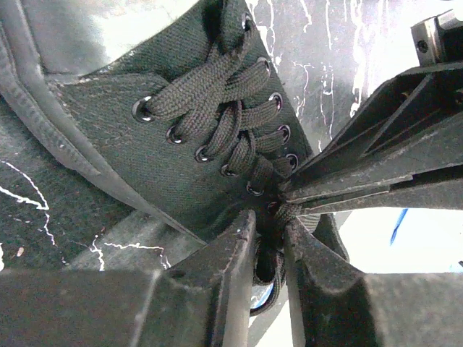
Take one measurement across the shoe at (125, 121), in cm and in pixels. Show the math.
Physical span: about 10.4 cm
Endpoints: (22, 121), (297, 121)
Span in pixels = 297 - 22 = 275 px
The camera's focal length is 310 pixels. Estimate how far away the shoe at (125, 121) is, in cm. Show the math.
Depth = focal length * physical span / span in pixels = 310 * 10.4 / 275 = 11.7 cm
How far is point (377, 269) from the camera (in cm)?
82.2
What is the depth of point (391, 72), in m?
0.395
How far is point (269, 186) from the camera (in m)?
0.146
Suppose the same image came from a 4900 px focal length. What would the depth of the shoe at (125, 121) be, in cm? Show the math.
Depth = focal length * physical span / span in pixels = 4900 * 10.4 / 275 = 185.3 cm
